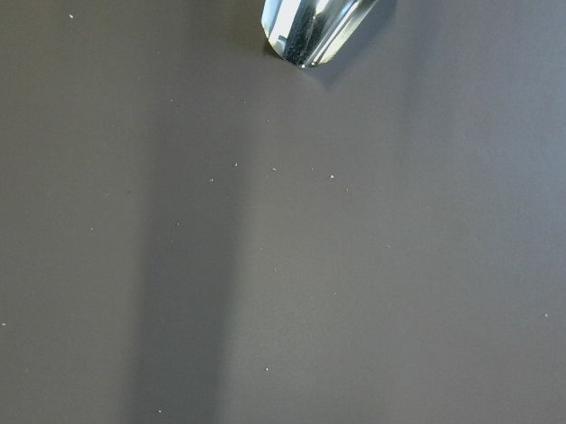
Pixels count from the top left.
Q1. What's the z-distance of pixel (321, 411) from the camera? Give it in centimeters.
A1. Pixel (321, 411) appears at a camera distance of 38.7 centimeters.

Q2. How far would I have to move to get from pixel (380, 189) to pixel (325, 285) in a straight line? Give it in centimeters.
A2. The estimated distance from pixel (325, 285) to pixel (380, 189) is 10.0 centimeters.

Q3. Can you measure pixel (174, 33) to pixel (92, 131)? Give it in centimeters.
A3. The estimated distance from pixel (92, 131) to pixel (174, 33) is 11.6 centimeters.

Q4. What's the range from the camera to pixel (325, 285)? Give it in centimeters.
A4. Pixel (325, 285) has a depth from the camera of 37.8 centimeters.

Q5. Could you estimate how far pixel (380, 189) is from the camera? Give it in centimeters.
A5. From where the picture was taken, pixel (380, 189) is about 36.8 centimeters away.

